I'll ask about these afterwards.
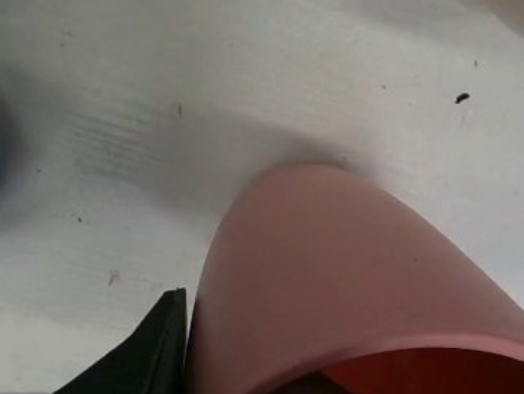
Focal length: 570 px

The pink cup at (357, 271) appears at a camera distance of 10.5 cm.
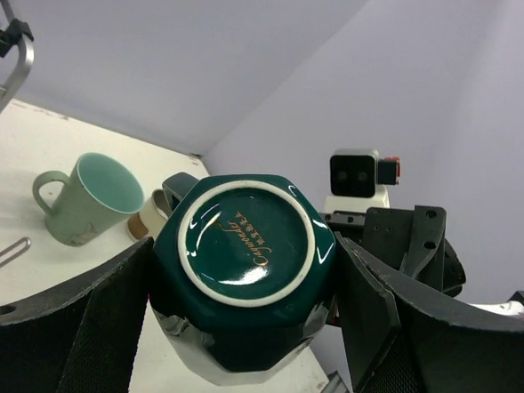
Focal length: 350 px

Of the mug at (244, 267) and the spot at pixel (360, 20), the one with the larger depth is the spot at pixel (360, 20).
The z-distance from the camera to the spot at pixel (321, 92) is 97.9 cm.
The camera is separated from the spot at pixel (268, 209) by 12.5 cm.
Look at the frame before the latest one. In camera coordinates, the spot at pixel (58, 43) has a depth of 16.2 cm.
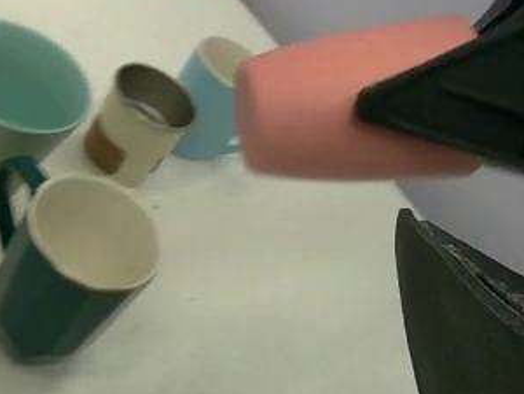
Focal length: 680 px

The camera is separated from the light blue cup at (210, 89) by 60.1 cm.
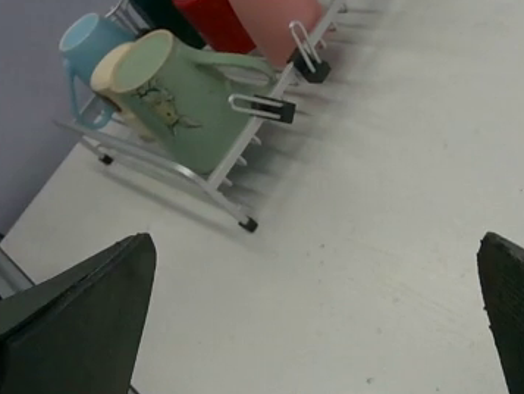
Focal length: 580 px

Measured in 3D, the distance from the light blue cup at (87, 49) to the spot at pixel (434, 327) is 45.8 cm.
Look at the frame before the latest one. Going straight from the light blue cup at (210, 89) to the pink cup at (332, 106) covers 33.0 cm.
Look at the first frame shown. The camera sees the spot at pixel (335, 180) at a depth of 16.4 cm.
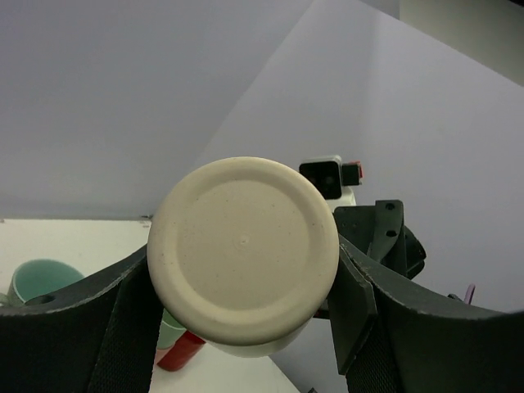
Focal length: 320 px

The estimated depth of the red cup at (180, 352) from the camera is 59.0 cm.
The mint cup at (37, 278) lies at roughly 47.8 cm from the camera.
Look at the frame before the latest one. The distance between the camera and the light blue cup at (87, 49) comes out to 62.9 cm.
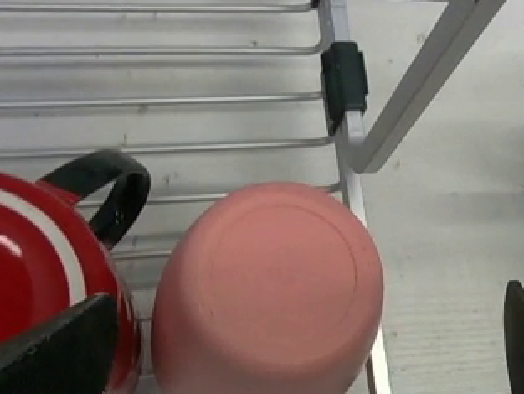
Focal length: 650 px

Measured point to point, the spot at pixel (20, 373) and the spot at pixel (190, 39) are 26.6 cm apart.
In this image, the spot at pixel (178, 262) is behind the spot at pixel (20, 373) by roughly 4.6 cm.
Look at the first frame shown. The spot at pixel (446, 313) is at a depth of 9.1 cm.
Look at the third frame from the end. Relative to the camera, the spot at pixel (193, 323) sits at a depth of 53.7 cm.
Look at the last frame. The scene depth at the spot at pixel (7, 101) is 33.9 cm.
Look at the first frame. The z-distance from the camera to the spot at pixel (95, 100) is 17.0 cm.
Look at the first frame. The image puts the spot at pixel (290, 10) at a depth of 16.4 cm.
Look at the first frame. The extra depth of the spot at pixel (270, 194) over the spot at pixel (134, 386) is 8.3 cm.
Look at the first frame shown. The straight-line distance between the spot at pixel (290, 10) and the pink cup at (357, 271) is 8.9 cm.
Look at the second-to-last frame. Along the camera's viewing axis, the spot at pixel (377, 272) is 9.8 cm out.
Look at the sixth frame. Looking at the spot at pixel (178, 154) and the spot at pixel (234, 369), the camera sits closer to the spot at pixel (234, 369).
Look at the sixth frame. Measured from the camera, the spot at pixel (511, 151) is 35.6 cm away.
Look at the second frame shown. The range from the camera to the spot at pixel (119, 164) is 52.2 cm.
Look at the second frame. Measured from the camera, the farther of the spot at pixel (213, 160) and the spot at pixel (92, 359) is the spot at pixel (213, 160).
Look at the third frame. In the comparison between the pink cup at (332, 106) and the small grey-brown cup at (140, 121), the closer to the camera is the pink cup.
